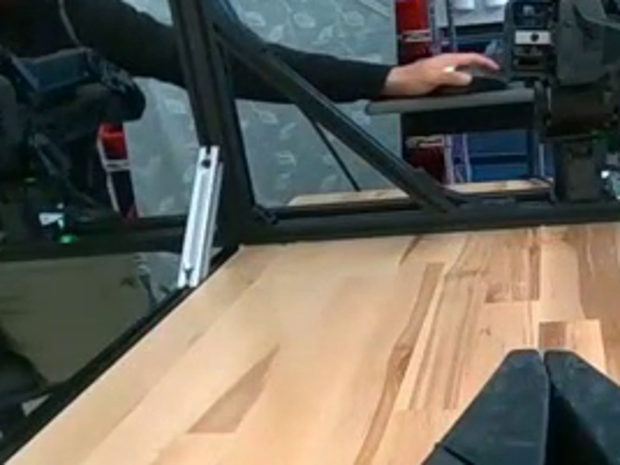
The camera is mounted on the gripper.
### Estimate the true distance between pixel column 415, row 28 and pixel column 181, row 278. Measure in mm.
1870mm

### What's the z-distance of pixel column 28, row 401 from the camera? Measure in mm.
563mm

### Could you check which is nearer to the camera, pixel column 288, row 348 or pixel column 489, row 126?
pixel column 288, row 348

### Give the depth of pixel column 167, row 257 relative to the camera. Measure in mm.
844mm

### How far away from the viewer does pixel column 112, row 429 sit? Measure in mm.
500mm

### Relative to the camera, is pixel column 181, row 278 nearer than pixel column 415, row 28? Return a boolean.
true

